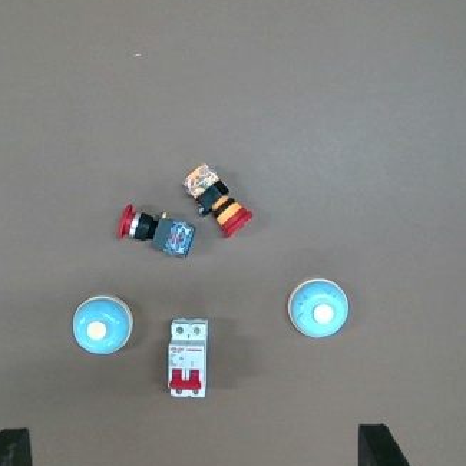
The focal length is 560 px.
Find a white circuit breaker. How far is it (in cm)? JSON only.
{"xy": [187, 356], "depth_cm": 55.1}
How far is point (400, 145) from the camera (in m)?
0.600
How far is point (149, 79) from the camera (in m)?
0.601
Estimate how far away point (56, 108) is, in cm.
60.4
